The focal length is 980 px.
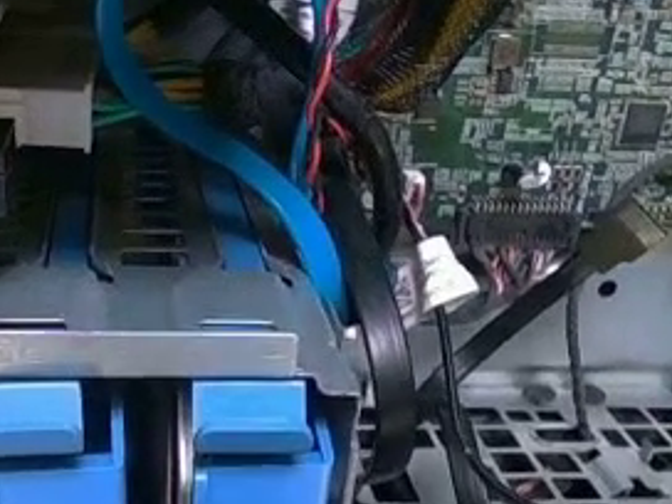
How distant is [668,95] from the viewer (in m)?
0.281

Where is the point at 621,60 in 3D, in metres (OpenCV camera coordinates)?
(0.072, -0.048, 0.275)

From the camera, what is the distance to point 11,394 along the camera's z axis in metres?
0.127

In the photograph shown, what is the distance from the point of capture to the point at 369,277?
0.182 metres

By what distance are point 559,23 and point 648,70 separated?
0.094 feet

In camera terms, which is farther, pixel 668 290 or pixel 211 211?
pixel 668 290

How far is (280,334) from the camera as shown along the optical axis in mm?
132

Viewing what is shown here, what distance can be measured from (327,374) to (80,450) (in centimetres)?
3.7

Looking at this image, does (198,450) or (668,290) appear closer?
(198,450)

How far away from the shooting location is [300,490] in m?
0.142

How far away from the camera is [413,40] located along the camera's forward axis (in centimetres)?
19.8

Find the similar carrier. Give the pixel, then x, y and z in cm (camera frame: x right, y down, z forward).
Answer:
[23, 495], at (-4.5, 3.4, 13.2)

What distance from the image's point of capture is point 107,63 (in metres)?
0.177

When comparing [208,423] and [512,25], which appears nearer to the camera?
[208,423]

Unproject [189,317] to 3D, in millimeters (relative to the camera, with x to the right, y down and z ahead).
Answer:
(-20, 9, 134)

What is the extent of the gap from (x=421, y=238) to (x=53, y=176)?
0.242ft

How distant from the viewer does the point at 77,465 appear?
13.4 centimetres
